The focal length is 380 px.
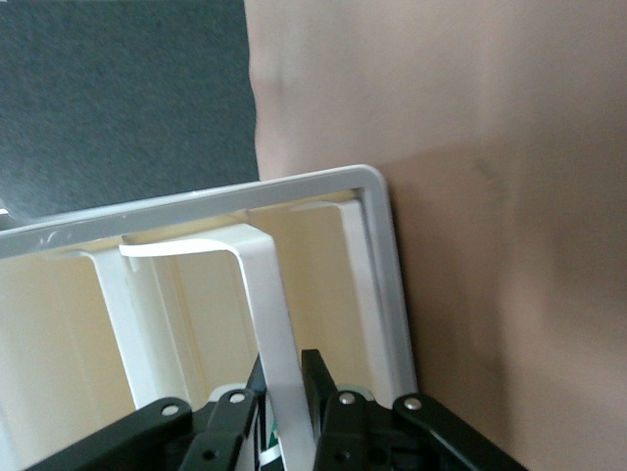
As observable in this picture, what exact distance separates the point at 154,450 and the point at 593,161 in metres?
0.149

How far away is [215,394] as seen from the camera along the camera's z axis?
0.212 metres

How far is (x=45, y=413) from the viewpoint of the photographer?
207mm

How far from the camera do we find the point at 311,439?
0.464 ft

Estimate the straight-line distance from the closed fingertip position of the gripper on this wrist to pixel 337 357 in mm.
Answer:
105

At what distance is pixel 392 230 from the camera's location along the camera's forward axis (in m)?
0.228

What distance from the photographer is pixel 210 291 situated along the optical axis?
0.221 metres

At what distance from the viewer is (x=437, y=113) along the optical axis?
0.173 meters

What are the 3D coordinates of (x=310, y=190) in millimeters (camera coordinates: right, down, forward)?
(-4, -27, 207)

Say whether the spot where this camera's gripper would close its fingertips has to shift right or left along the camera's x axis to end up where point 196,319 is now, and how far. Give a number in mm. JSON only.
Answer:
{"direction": "left", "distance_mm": 60}

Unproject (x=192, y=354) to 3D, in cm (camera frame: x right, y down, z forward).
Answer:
(-7.3, 6.7, 22.2)

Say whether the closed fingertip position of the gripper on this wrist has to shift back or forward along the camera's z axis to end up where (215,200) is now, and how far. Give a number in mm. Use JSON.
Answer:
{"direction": "forward", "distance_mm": 27}

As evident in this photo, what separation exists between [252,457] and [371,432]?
0.037m

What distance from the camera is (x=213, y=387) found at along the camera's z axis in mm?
230

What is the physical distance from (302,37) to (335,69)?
0.249 ft

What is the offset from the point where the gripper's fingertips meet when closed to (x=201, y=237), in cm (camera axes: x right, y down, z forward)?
(-4.4, -6.3, 1.4)

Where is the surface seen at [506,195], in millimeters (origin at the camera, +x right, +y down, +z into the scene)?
(72, -17, 144)

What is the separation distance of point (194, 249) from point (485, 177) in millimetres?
126

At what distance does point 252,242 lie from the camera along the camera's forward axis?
13.7 cm

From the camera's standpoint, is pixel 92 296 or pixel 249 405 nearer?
pixel 249 405

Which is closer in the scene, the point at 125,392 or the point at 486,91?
the point at 486,91

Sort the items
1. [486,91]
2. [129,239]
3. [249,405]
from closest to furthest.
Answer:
[249,405] < [486,91] < [129,239]

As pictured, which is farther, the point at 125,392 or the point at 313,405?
the point at 125,392

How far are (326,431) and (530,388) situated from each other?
0.332ft

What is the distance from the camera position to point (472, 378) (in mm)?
187

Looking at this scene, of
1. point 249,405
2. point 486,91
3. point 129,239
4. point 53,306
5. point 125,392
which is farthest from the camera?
point 125,392

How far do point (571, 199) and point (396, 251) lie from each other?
118 mm
